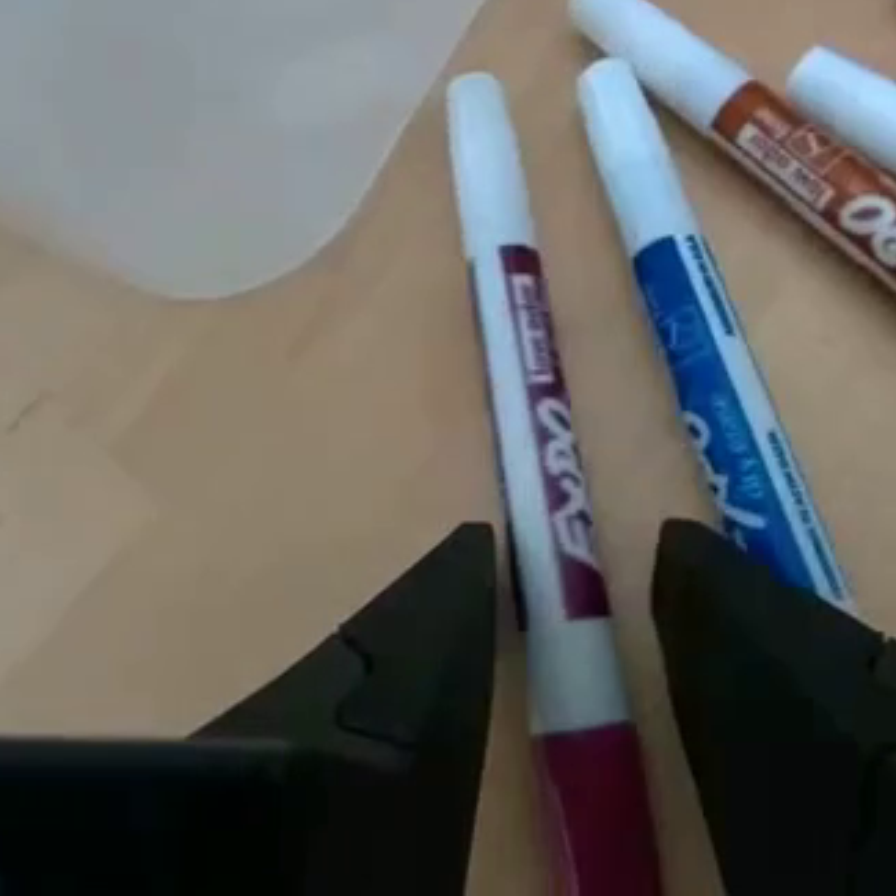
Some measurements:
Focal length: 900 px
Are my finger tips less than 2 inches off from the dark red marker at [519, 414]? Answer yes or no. yes
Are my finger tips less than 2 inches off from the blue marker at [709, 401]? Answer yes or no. yes
